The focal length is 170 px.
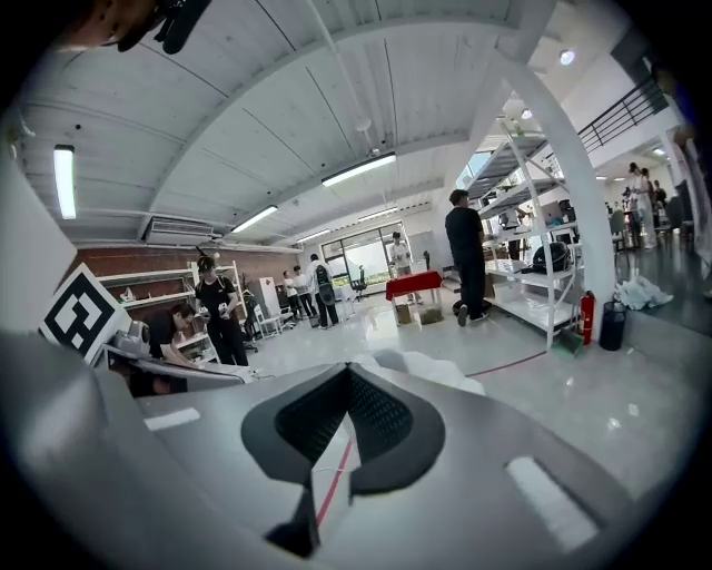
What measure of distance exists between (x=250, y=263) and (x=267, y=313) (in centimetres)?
167.7

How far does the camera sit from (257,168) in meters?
2.055

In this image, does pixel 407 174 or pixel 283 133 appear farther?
pixel 407 174

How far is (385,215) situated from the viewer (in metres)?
5.160

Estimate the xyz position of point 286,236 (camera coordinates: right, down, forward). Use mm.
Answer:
(-2095, -1450, 5012)

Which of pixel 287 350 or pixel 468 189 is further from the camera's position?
pixel 287 350

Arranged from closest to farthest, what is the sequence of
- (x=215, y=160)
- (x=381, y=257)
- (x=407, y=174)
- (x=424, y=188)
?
(x=215, y=160), (x=407, y=174), (x=424, y=188), (x=381, y=257)

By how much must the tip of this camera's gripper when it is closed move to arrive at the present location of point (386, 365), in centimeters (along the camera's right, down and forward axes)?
(21.3, 45.6, 84.8)

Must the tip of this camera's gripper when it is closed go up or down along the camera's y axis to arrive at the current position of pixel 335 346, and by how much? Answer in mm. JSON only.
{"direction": "down", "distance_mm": 954}

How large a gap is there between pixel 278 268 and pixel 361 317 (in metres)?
3.540

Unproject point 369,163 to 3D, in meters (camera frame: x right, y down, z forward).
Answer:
(0.249, -1.735, 2.137)

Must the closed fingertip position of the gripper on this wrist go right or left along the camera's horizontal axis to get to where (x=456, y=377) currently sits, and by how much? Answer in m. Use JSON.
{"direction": "right", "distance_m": 0.651}

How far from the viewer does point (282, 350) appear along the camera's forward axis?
281.2 cm

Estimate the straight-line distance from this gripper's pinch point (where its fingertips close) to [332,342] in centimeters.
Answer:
283.3

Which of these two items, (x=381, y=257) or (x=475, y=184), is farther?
(x=381, y=257)

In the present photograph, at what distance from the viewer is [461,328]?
1944 mm

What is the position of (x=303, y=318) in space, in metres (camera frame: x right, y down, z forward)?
(-1.565, 1.153, 5.118)

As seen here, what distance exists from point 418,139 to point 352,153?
112.9cm

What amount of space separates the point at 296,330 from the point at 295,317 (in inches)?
48.54

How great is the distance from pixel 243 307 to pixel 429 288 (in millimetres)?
3975

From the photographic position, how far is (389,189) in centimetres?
398.3

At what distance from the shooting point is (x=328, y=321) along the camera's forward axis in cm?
378.4

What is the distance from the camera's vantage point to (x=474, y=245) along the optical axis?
1.787 meters

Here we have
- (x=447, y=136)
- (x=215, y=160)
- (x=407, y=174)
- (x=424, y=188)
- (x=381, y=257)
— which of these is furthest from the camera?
(x=381, y=257)

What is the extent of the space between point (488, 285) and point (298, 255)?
583.8 centimetres

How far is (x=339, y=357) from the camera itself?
211.3 centimetres

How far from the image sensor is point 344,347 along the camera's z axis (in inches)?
94.42
